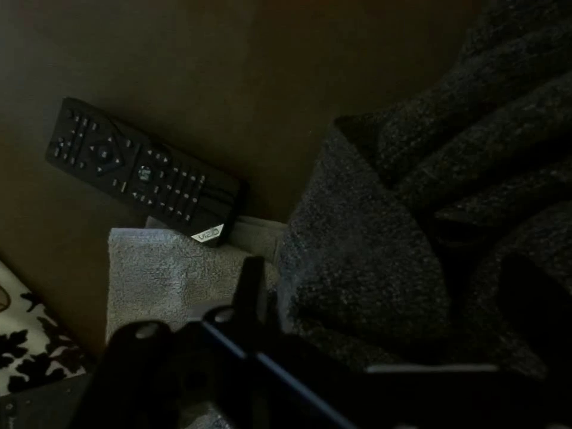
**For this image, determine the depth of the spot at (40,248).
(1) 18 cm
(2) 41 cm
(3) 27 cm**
(2)

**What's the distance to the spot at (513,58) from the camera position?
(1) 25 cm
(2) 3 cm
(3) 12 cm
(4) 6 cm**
(1)

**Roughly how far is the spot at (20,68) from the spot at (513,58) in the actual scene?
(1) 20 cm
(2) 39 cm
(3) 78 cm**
(2)

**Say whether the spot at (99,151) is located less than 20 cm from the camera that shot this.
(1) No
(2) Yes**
(1)

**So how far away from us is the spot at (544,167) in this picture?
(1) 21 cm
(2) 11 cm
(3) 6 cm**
(1)

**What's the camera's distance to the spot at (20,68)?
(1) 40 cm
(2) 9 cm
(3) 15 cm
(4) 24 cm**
(1)

